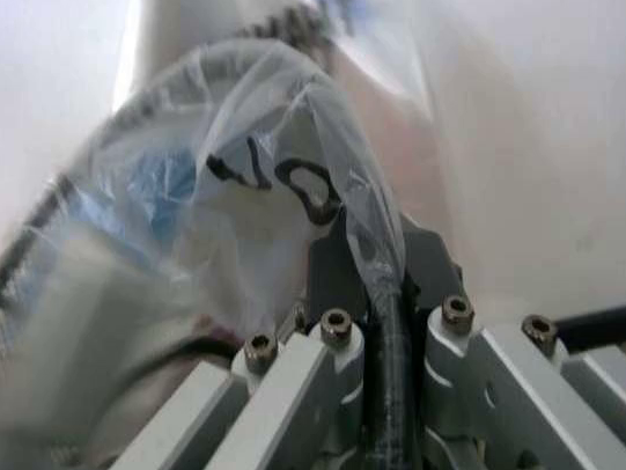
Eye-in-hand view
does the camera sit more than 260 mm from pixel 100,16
yes
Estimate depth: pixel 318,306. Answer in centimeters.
9.2 cm
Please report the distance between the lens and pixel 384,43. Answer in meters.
0.313 m
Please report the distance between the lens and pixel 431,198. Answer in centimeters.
35.6 cm
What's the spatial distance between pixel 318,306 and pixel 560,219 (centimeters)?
45.5 cm
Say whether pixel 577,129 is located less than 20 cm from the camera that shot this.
no
